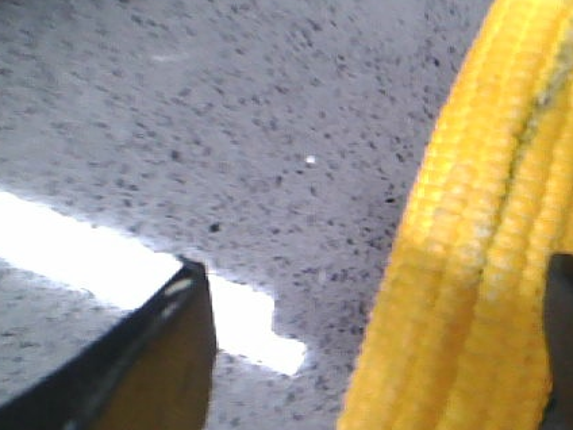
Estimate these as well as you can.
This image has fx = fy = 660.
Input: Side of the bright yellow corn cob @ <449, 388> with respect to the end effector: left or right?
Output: Right.
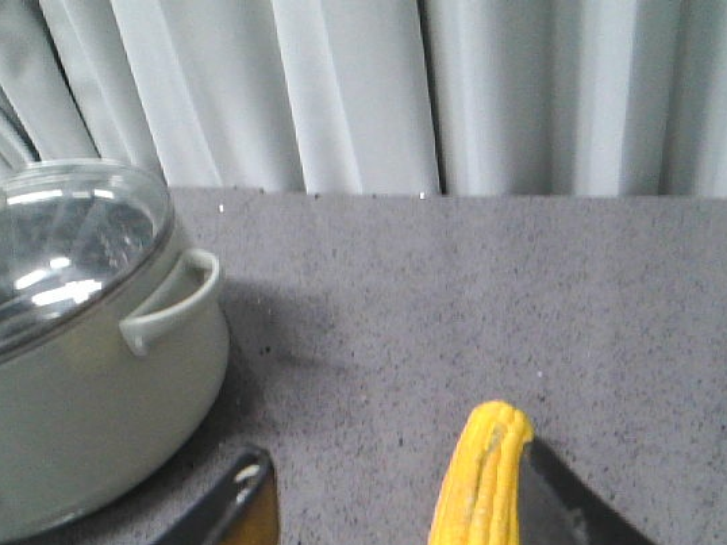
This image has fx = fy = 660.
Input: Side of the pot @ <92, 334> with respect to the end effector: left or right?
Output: Left.
